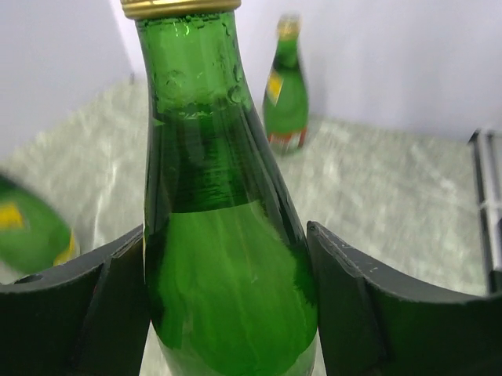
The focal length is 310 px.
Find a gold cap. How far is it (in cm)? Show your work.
Position in the image: (288, 27)
Endpoints: (278, 26), (300, 26)
Span in the image = 300 - 278 = 22 px
Physical span ≈ 2.7 cm
Distance = focal length × physical span / span in the image = 310 × 2.7 / 22 = 38.0 cm
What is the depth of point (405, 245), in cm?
35.7
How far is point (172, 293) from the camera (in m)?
0.100
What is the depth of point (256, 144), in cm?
9.5
